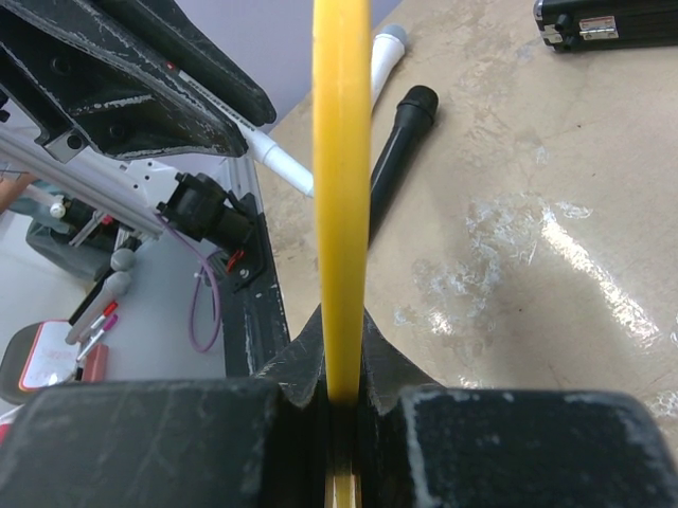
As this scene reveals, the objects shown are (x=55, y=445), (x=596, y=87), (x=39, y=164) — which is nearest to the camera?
(x=55, y=445)

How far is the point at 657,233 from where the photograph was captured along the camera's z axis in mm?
306

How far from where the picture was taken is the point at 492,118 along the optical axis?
0.465m

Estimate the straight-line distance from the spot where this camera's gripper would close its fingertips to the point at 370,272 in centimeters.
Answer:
32.7

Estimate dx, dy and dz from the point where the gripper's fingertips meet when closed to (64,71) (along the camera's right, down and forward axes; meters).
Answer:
(-0.108, -0.091, 0.010)

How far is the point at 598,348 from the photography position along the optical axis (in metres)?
0.297

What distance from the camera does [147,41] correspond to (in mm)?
152

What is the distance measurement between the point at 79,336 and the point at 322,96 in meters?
1.079

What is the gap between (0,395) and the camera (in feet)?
3.974

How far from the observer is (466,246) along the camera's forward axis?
1.341 ft

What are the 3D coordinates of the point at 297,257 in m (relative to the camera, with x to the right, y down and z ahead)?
(-0.070, -0.004, 0.579)

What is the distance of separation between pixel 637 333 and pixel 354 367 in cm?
28.7

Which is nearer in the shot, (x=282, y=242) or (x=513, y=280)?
(x=513, y=280)

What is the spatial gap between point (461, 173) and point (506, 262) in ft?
0.426

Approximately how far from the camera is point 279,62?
2.567 feet

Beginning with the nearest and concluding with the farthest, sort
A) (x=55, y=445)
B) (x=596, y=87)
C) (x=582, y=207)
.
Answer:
(x=55, y=445)
(x=582, y=207)
(x=596, y=87)

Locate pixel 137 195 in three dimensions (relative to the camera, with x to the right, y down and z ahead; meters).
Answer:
(-0.310, -0.097, 0.611)

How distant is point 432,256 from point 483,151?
13.0 cm

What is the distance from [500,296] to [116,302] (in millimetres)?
839

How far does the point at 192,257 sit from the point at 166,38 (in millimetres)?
672

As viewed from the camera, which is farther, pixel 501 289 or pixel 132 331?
pixel 132 331

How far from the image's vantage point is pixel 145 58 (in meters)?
0.137

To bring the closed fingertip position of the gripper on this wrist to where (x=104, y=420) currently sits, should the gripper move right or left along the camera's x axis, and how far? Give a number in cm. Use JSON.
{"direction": "left", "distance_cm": 1.7}

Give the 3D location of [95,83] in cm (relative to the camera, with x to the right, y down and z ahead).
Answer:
(-10.1, -7.1, 16.5)

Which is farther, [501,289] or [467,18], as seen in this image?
[467,18]

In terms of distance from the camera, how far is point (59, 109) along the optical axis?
16.5cm

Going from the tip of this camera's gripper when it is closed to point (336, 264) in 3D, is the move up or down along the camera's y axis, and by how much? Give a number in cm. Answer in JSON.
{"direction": "up", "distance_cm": 1.7}
